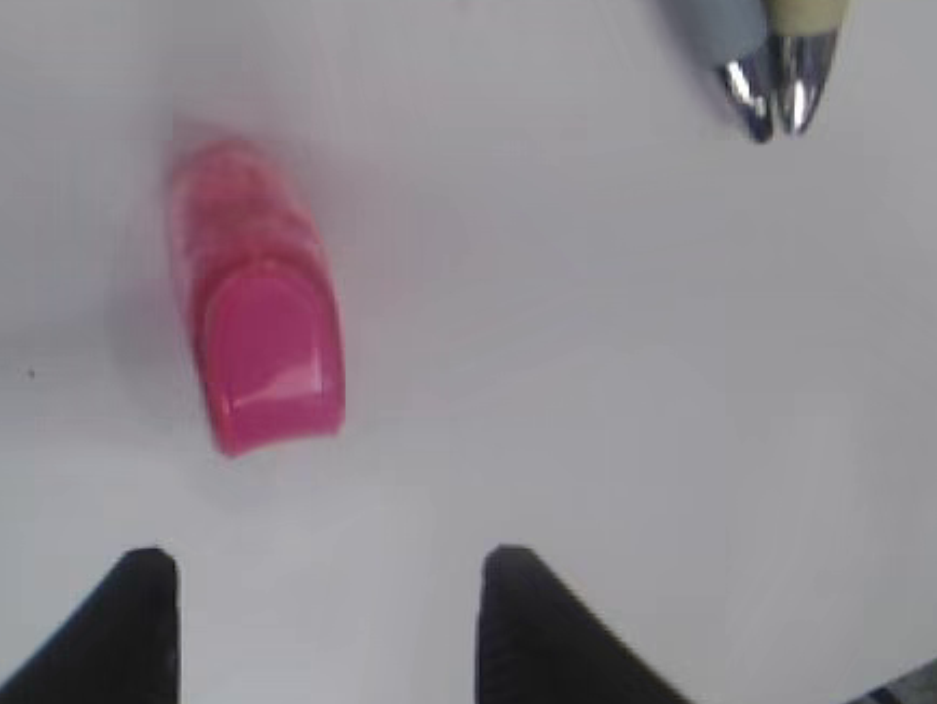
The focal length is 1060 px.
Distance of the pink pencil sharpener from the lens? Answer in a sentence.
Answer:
The depth is 12.9 cm.
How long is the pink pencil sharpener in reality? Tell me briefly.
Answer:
Looks like 4.4 cm.
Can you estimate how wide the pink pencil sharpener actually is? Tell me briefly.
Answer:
1.9 cm or so.
